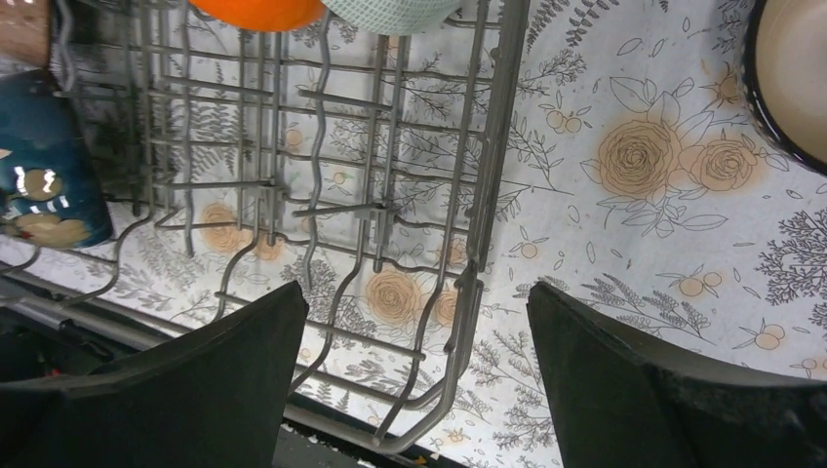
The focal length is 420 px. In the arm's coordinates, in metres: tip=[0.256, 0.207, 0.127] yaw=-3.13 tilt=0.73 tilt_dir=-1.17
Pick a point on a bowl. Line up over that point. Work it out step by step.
Bowl: pixel (782, 67)
Going straight down, the gripper lands at: (479, 230)
Gap right in the picture: about 0.142 m
Gap up in the picture: about 0.085 m
Picture right, in the arm's axes = (cos(yaw), sin(yaw)) = (cos(-3.13), sin(-3.13)) = (-1.000, -0.012)
Picture up, in the arm's axes = (-sin(yaw), cos(yaw)) = (0.012, -1.000)
Move = gap right * picture right + gap up * picture up = 0.142 * (-1.000, -0.012) + 0.085 * (0.012, -1.000) = (-0.141, -0.087) m
Goal = tip + move = (0.256, 0.207) + (-0.141, -0.087) = (0.115, 0.120) m
Distance to move = sqrt((-0.141)^2 + (-0.087)^2) = 0.166 m
Lined up already (within 0.02 m)? 0.166 >= 0.02, so no
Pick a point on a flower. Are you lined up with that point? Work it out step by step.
Flower: pixel (639, 151)
Going straight down, the gripper lands at: (479, 230)
Gap right in the picture: about 0.085 m
Gap up in the picture: about 0.047 m
Picture right, in the arm's axes = (cos(yaw), sin(yaw)) = (cos(-3.13), sin(-3.13)) = (-1.000, -0.012)
Picture up, in the arm's axes = (-sin(yaw), cos(yaw)) = (0.012, -1.000)
Move = gap right * picture right + gap up * picture up = 0.085 * (-1.000, -0.012) + 0.047 * (0.012, -1.000) = (-0.084, -0.048) m
Goal = tip + move = (0.256, 0.207) + (-0.084, -0.048) = (0.172, 0.159) m
Distance to move = sqrt((-0.084)^2 + (-0.048)^2) = 0.097 m
Lined up (within 0.02 m)? 0.097 >= 0.02, so no
